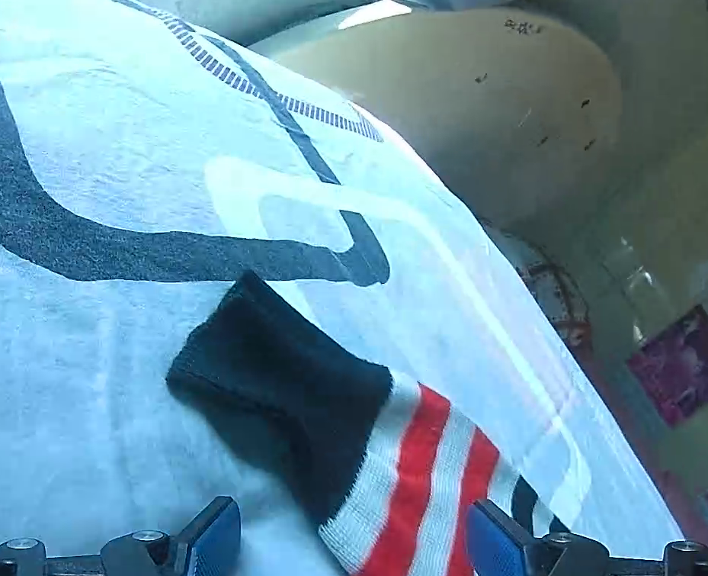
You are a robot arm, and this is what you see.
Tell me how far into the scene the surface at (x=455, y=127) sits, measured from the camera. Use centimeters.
117.4 cm.
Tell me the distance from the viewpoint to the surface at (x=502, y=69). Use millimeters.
1080 mm.
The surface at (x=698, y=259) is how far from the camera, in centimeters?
223.2 cm.
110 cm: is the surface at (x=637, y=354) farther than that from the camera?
Yes.
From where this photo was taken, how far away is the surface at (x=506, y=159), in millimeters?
1414 mm.
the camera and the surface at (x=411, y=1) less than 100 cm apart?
Yes.
